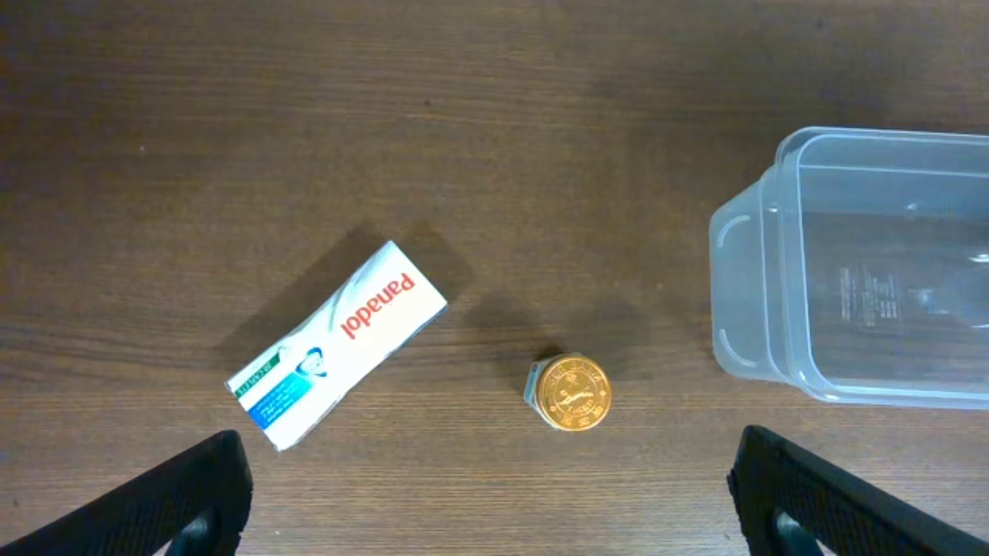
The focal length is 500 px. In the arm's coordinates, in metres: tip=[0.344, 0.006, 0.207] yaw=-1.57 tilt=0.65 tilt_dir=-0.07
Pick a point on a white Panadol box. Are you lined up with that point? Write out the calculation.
White Panadol box: pixel (294, 383)
Spot straight below the gripper: (475, 401)
Offset right in the picture: about -0.099 m
Offset up in the picture: about 0.011 m
Picture right, in the arm's axes = (cos(yaw), sin(yaw)) = (cos(-1.57), sin(-1.57)) = (0.001, -1.000)
Picture up, in the arm's axes = (-sin(yaw), cos(yaw)) = (1.000, 0.001)
Move = offset right * picture right + offset up * picture up = -0.099 * (0.001, -1.000) + 0.011 * (1.000, 0.001) = (0.011, 0.099) m
Goal = tip + move = (0.344, 0.006) + (0.011, 0.099) = (0.355, 0.105) m
Distance to move = sqrt(0.011^2 + 0.099^2) = 0.100 m
Lined up (within 0.02 m)? 0.100 >= 0.02, so no
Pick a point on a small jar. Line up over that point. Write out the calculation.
Small jar: pixel (567, 388)
Spot straight below the gripper: (475, 401)
Offset right in the picture: about 0.047 m
Offset up in the picture: about 0.010 m
Picture right, in the arm's axes = (cos(yaw), sin(yaw)) = (cos(-1.57), sin(-1.57)) = (0.001, -1.000)
Picture up, in the arm's axes = (-sin(yaw), cos(yaw)) = (1.000, 0.001)
Move = offset right * picture right + offset up * picture up = 0.047 * (0.001, -1.000) + 0.010 * (1.000, 0.001) = (0.010, -0.047) m
Goal = tip + move = (0.344, 0.006) + (0.010, -0.047) = (0.354, -0.041) m
Distance to move = sqrt(0.010^2 + (-0.047)^2) = 0.048 m
Lined up to begin with (within 0.02 m)? 0.048 >= 0.02, so no
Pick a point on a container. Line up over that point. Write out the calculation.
Container: pixel (850, 240)
Spot straight below the gripper: (475, 401)
Offset right in the picture: about 0.256 m
Offset up in the picture: about 0.108 m
Picture right, in the arm's axes = (cos(yaw), sin(yaw)) = (cos(-1.57), sin(-1.57)) = (0.001, -1.000)
Picture up, in the arm's axes = (-sin(yaw), cos(yaw)) = (1.000, 0.001)
Move = offset right * picture right + offset up * picture up = 0.256 * (0.001, -1.000) + 0.108 * (1.000, 0.001) = (0.108, -0.256) m
Goal = tip + move = (0.344, 0.006) + (0.108, -0.256) = (0.452, -0.250) m
Distance to move = sqrt(0.108^2 + (-0.256)^2) = 0.278 m
Lined up to begin with (within 0.02 m)? 0.278 >= 0.02, so no
